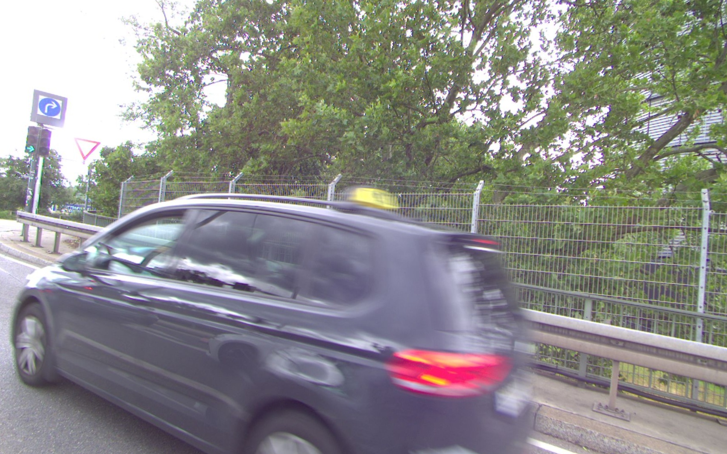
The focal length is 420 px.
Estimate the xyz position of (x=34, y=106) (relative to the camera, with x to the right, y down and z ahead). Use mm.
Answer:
(-10516, -3729, 13916)

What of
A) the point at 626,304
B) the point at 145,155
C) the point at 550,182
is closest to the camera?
the point at 626,304

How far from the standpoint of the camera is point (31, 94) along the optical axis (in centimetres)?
1372

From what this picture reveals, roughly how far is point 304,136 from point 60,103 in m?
10.7

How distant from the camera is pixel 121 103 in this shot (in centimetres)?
1981

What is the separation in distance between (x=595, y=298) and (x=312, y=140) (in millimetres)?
6439

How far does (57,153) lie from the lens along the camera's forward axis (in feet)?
148

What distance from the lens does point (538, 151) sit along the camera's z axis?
263 inches

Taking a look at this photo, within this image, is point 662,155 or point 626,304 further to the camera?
point 662,155

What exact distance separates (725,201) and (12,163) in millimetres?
54735

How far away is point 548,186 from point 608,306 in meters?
3.46

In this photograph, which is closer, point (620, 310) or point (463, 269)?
point (463, 269)

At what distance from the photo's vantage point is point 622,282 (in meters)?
5.11

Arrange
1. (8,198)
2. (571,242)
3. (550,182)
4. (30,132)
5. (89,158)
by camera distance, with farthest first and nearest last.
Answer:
(8,198) → (89,158) → (30,132) → (550,182) → (571,242)

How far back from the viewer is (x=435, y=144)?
25.2 feet

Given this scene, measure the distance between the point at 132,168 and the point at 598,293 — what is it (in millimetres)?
15553

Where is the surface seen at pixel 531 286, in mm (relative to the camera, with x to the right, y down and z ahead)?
(773, 265, 1902)

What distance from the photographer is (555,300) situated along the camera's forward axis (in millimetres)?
2019

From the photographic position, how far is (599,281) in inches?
216

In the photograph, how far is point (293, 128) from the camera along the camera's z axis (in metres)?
8.35

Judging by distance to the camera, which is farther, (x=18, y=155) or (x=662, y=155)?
(x=18, y=155)

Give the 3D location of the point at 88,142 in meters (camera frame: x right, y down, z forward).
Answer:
(-9.56, -2.81, 15.04)

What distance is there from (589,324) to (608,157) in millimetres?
6358
